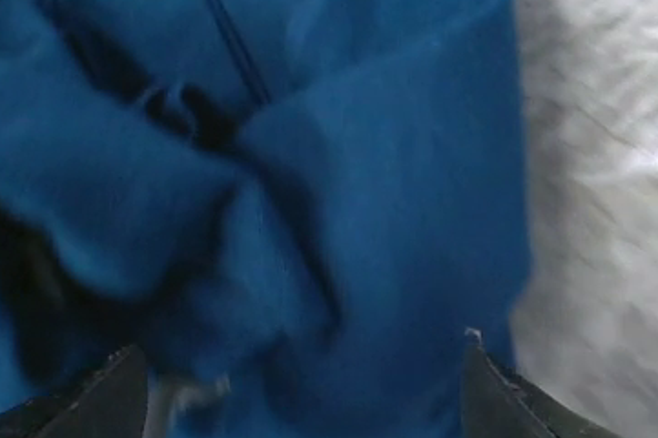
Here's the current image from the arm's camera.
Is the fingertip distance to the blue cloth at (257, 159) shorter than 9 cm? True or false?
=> true
